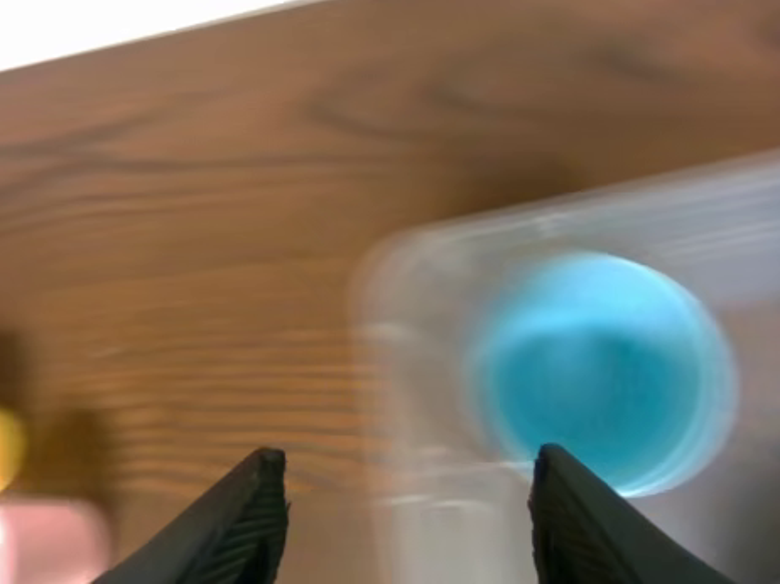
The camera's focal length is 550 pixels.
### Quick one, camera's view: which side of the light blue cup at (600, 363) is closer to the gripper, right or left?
left

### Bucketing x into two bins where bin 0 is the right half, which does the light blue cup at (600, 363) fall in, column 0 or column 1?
column 0

